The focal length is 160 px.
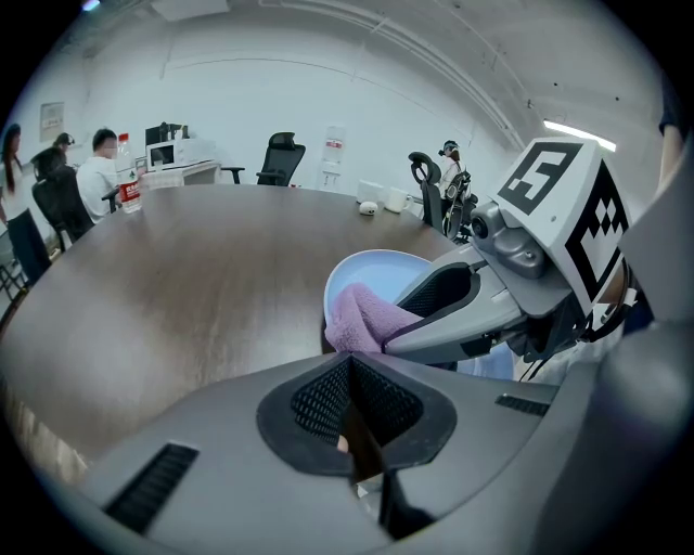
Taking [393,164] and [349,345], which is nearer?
[349,345]

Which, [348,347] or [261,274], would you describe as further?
[261,274]

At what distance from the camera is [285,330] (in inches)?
6.08

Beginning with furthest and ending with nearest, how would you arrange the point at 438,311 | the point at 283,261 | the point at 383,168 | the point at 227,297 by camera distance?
the point at 383,168 → the point at 283,261 → the point at 227,297 → the point at 438,311

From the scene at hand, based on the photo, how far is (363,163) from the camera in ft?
7.324

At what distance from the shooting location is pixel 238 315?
15.1cm

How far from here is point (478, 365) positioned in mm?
150

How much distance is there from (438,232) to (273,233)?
0.619m

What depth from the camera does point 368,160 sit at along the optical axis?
7.311ft

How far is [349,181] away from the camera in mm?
2314

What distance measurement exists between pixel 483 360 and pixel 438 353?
5.32 inches

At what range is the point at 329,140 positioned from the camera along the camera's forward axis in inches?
76.76

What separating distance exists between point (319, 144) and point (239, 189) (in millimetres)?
2111

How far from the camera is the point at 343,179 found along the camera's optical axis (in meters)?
2.275

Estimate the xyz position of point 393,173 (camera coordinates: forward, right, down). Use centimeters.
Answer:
(241.5, 74.4, -165.8)

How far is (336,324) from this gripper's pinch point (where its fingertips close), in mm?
25

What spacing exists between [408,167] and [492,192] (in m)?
3.056

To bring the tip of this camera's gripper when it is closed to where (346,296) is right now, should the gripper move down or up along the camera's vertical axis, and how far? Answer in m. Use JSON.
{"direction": "up", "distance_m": 0.035}

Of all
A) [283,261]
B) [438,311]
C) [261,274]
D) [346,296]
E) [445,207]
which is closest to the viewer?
[438,311]

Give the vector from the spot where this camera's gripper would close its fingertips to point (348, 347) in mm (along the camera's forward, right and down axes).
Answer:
(3, -7, 0)

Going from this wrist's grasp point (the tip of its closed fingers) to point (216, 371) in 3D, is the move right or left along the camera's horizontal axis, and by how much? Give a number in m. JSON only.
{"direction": "left", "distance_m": 0.118}

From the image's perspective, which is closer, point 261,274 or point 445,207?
point 261,274

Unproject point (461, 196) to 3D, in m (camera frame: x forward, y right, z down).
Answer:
(1.899, 1.582, -1.083)

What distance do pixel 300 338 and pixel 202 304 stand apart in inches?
4.74

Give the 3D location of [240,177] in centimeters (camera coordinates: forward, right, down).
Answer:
(192.8, -156.5, -141.3)

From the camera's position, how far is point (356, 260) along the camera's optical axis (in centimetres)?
23.5

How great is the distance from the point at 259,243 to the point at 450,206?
2467mm
